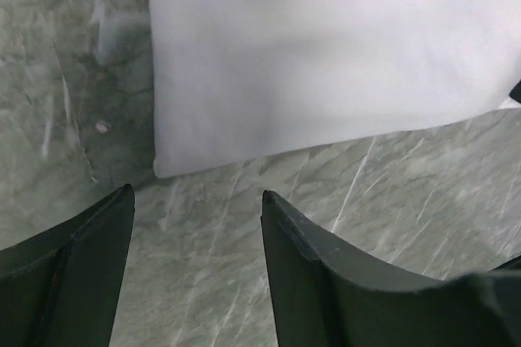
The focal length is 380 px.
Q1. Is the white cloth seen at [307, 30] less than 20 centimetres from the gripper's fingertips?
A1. yes

